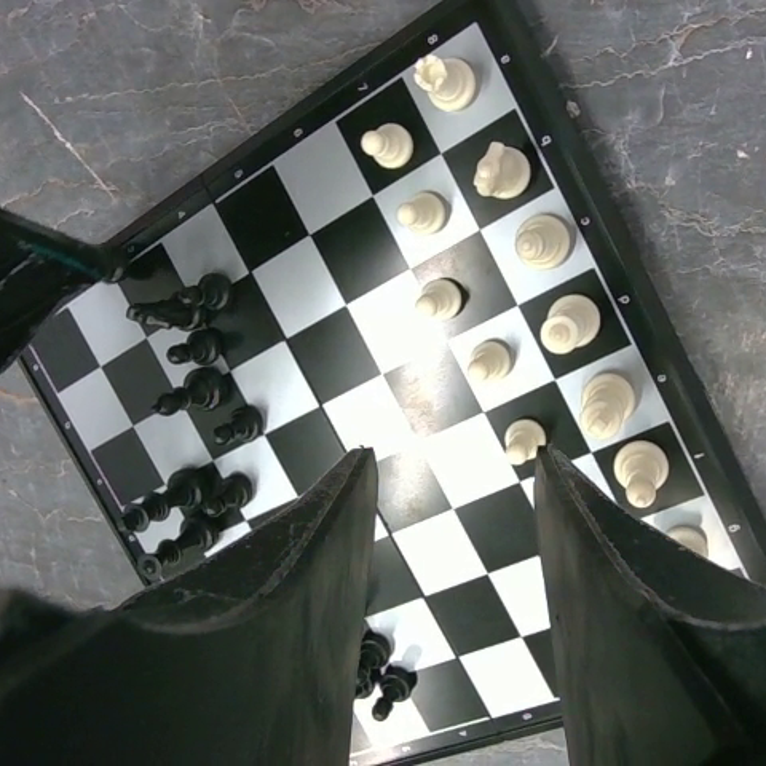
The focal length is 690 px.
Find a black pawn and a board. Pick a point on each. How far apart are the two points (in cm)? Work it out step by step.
Black pawn: pixel (200, 350), depth ≈ 29.5 cm
Board: pixel (340, 363), depth ≈ 28.6 cm
Gap in the image plane ≈ 6.2 cm
Depth gap = 29.5 - 28.6 = 0.9 cm
Straight-line distance = √(gap in the image plane² + depth gap²) = √(6.2² + 0.9²) = 6.3 cm
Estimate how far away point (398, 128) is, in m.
0.25
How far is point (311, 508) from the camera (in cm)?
10.8
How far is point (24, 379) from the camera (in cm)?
35.7
